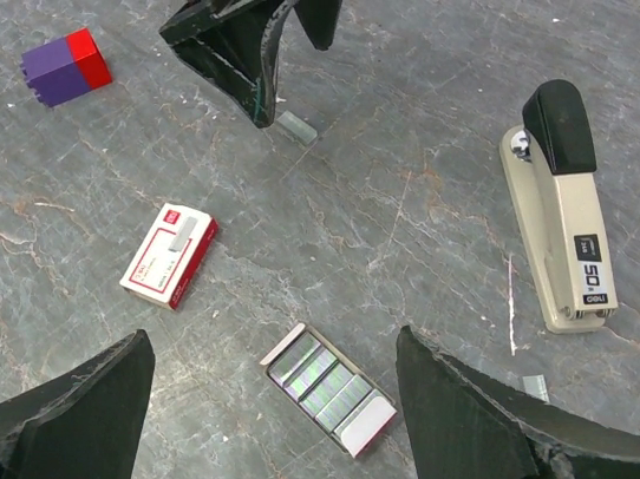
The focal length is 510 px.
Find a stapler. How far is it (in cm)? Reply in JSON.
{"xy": [547, 146], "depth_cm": 30.3}
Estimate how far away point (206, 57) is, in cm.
29.3
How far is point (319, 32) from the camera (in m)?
0.361
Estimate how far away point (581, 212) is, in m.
0.290
